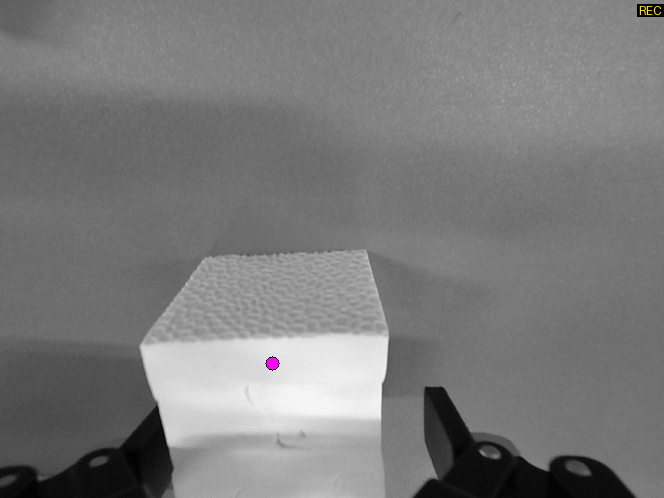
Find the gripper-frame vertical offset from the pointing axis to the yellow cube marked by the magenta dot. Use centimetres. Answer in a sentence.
You need 4.0 centimetres up.

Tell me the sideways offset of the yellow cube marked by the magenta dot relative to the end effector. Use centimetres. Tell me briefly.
Probably 0.5 centimetres to the left.

